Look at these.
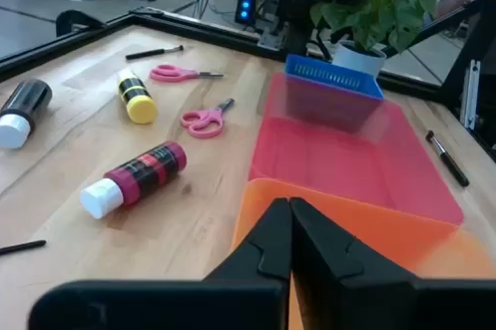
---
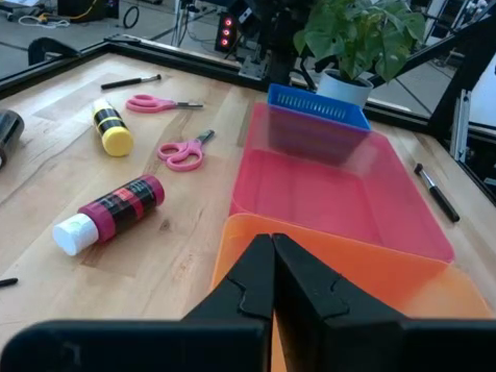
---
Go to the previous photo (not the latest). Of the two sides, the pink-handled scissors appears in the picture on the left.
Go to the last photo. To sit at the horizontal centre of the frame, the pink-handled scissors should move right.
